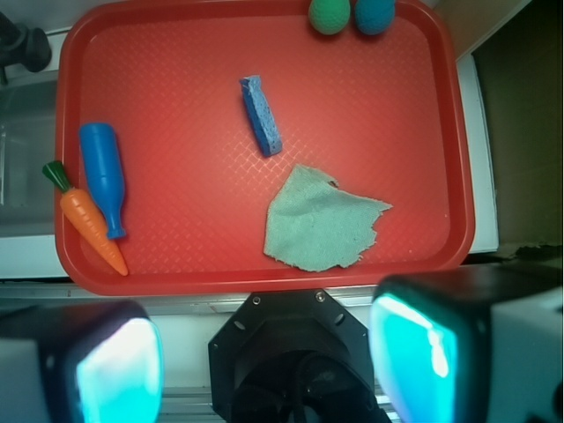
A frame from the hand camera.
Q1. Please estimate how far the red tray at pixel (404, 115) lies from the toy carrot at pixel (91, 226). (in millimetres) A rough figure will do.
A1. 326 mm

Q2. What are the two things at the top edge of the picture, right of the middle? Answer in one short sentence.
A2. They are two small textured balls, one green and one blue.

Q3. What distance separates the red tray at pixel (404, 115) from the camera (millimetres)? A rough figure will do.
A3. 294 mm

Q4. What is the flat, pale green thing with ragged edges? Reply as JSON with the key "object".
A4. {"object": "piece of cloth"}

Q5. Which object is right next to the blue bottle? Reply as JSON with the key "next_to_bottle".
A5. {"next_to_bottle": "toy carrot"}

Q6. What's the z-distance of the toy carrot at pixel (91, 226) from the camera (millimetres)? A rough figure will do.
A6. 260 mm

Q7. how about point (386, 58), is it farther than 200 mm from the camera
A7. yep

